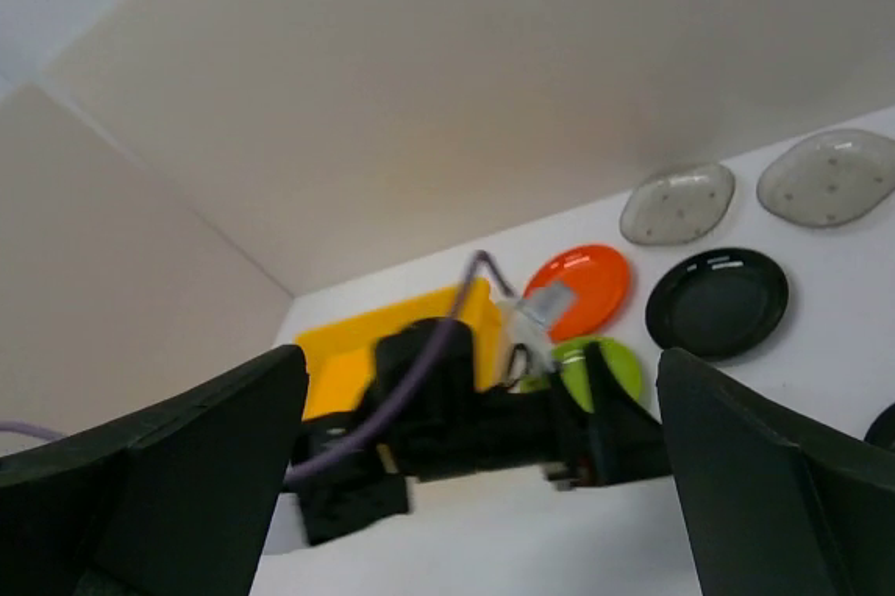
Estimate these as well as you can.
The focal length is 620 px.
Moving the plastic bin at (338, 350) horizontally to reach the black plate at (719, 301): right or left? right
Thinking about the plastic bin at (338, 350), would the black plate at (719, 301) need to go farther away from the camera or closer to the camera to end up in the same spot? farther
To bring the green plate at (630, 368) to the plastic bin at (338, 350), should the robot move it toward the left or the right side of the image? left
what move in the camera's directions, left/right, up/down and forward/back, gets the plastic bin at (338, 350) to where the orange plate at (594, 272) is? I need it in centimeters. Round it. right: 38cm, up: 12cm and back: 19cm
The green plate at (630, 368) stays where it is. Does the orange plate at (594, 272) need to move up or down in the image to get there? down
